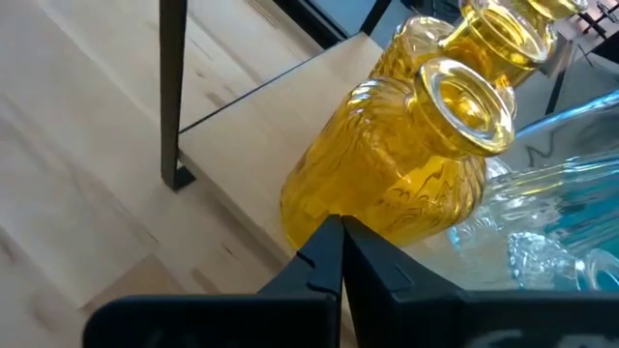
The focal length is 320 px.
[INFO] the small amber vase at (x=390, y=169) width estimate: 61 mm
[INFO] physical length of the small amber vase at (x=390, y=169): 102 mm
